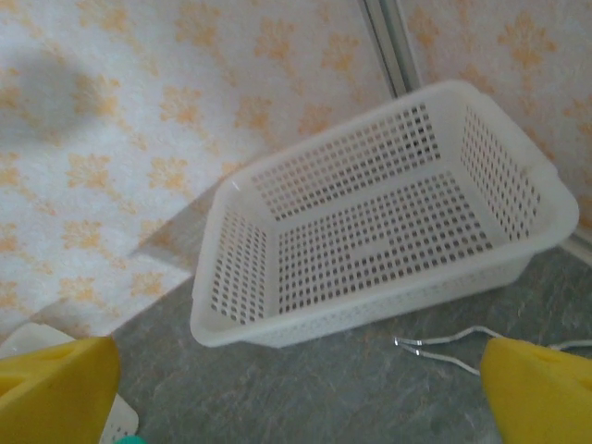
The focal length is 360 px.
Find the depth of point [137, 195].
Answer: 0.490 metres.
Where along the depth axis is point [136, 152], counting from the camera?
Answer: 0.460 metres.
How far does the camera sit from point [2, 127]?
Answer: 0.394 metres.
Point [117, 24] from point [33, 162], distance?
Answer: 0.189 metres.
